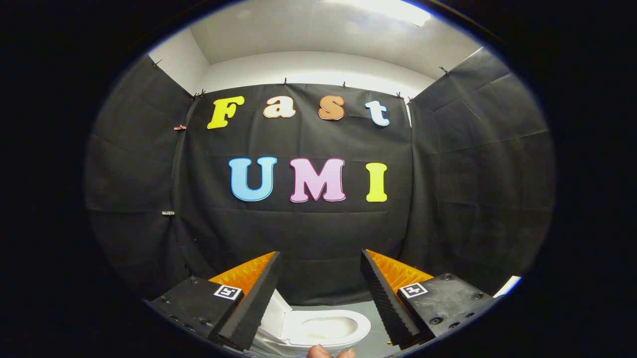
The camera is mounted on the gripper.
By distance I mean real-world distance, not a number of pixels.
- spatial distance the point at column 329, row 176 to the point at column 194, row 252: 46.6 in.
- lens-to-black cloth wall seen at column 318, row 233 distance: 38.4 in.
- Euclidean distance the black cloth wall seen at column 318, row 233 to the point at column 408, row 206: 27.6 in.
